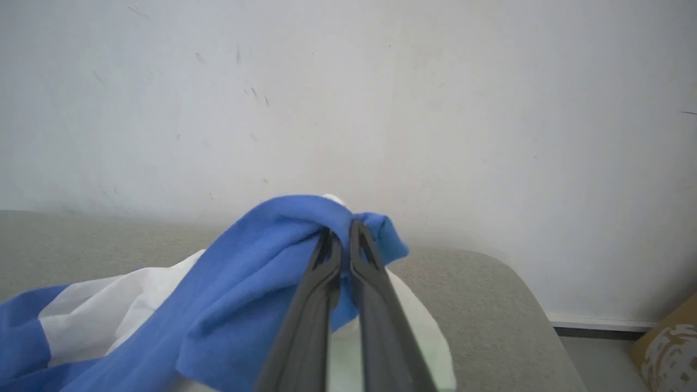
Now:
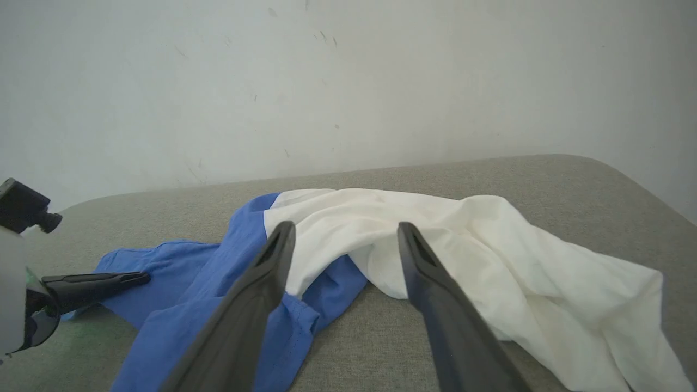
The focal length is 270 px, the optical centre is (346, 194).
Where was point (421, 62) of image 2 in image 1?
[354, 138]
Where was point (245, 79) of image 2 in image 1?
[167, 117]
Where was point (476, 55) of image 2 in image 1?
[408, 142]
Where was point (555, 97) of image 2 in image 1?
[482, 193]
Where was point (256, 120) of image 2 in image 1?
[179, 158]
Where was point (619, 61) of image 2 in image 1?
[547, 172]
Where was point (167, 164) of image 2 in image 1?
[80, 183]
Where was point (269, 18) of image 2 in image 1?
[196, 63]
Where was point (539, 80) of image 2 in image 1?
[469, 176]
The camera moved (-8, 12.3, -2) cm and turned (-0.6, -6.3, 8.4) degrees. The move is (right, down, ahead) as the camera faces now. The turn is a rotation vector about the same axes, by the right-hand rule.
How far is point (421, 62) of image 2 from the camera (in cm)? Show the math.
Same point in image 1: (354, 138)
Lens distortion: small
Corrected for the turn = (354, 138) rotated by (0.6, 6.3, -8.4) degrees = (375, 132)
Parallax in y = 132 − 62 = 70 px
Pixels from centre = 132 − 194 = -62 px
Depth = (focal length × move down − pixels from centre × move ahead) / parallax = (270 × 12.3 − (-62) × (-2)) / 70 = (3321 − 124) / 70 = 3197 / 70 = 45.7 cm
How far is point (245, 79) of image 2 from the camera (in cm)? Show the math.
Same point in image 1: (167, 117)
Lens distortion: small
Corrected for the turn = (167, 117) rotated by (0.6, 6.3, -8.4) degrees = (198, 142)
Parallax in y = 142 − 79 = 63 px
Pixels from centre = 142 − 194 = -52 px
Depth = (focal length × move down − pixels from centre × move ahead) / parallax = (270 × 12.3 − (-52) × (-2)) / 63 = (3321 − 104) / 63 = 3217 / 63 = 51.1 cm
